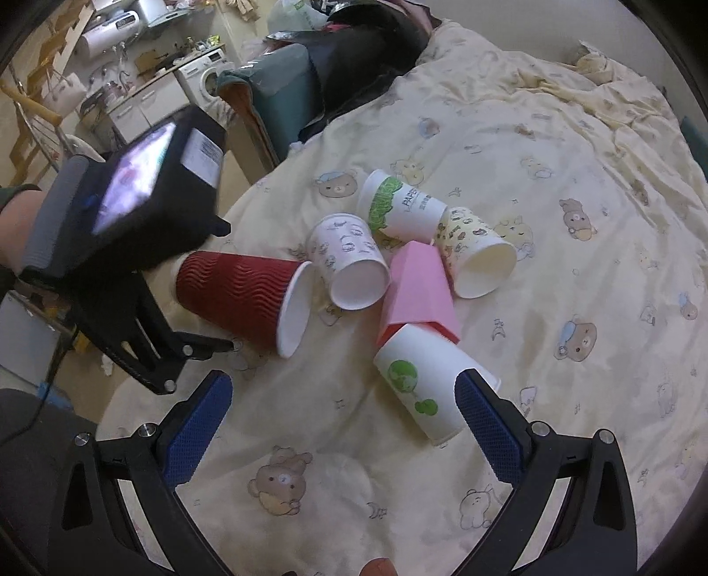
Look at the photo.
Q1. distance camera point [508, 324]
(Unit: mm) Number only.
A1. 227

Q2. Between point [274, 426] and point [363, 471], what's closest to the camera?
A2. point [363, 471]

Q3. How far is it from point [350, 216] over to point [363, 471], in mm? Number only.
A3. 232

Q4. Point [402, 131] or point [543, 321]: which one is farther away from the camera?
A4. point [402, 131]

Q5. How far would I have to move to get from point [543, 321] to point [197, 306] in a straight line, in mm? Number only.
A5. 332

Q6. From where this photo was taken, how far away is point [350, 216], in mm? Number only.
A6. 256

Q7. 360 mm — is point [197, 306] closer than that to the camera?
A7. yes

